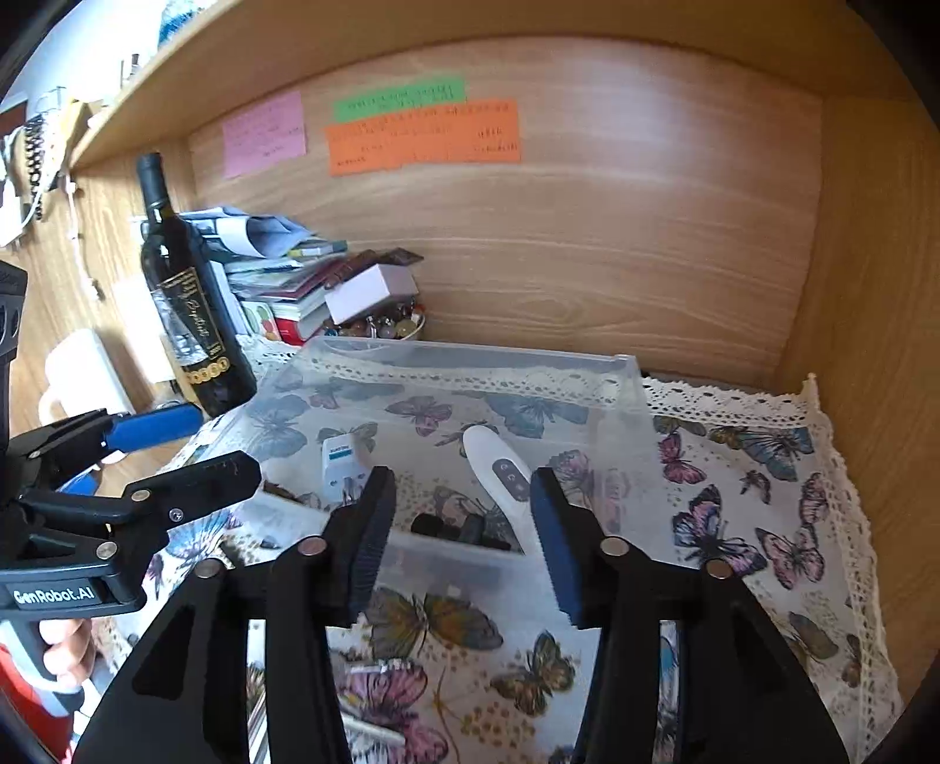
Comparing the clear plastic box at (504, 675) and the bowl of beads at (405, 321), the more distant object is the bowl of beads.
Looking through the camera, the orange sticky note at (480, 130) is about 11 inches away.
